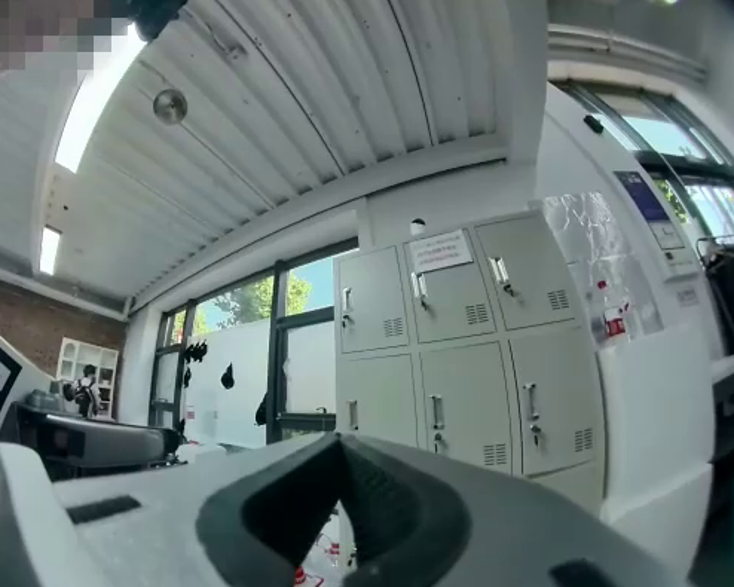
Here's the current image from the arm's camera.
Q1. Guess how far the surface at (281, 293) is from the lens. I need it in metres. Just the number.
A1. 1.872

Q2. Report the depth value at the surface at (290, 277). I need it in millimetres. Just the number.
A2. 1940

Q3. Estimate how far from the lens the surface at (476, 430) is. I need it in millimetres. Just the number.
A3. 561

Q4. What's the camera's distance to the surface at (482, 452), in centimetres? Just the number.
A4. 53.0

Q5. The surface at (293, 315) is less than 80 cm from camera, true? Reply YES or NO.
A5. NO

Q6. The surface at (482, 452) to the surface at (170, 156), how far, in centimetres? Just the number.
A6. 254.9

